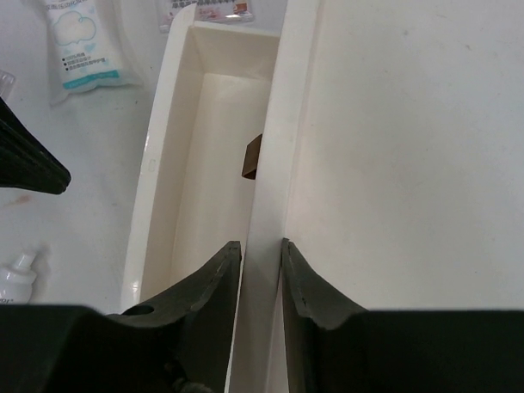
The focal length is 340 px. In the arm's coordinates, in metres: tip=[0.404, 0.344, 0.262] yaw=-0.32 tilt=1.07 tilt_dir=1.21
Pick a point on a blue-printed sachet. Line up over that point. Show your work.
Blue-printed sachet: pixel (82, 52)
Spot straight below the gripper: (260, 248)
Offset right in the image ≈ -0.195 m
Offset up in the image ≈ 0.227 m
Image right, in the arm's axes = (cos(yaw), sin(yaw)) = (cos(-0.32), sin(-0.32)) = (0.949, -0.315)
Image up, in the arm's axes = (-sin(yaw), cos(yaw)) = (0.315, 0.949)
Move = offset right × image right + offset up × image up = -0.195 × (0.949, -0.315) + 0.227 × (0.315, 0.949) = (-0.114, 0.277) m
New position = tip + move = (0.404, 0.344) + (-0.114, 0.277) = (0.290, 0.621) m
Length of the move = √((-0.114)² + 0.277²) = 0.300 m
Lined up before moving (within 0.02 m)? 0.300 ≥ 0.02, so no
